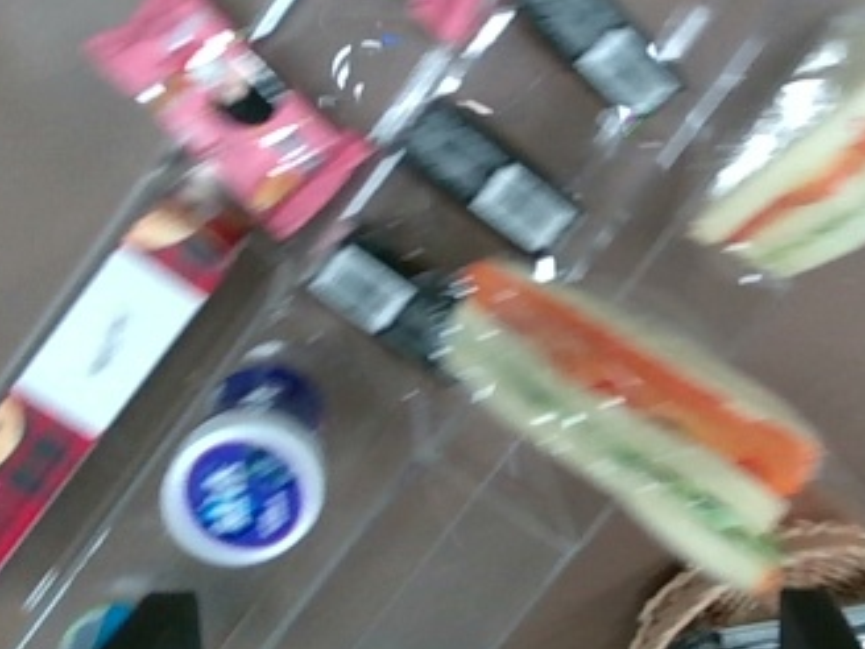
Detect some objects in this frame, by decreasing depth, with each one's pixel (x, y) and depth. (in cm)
1. black snack bar: [359, 280], 39.4 cm
2. black snack bar: [449, 143], 38.8 cm
3. white blue-lidded bottle: [246, 486], 37.7 cm
4. wrapped sandwich: [700, 455], 33.3 cm

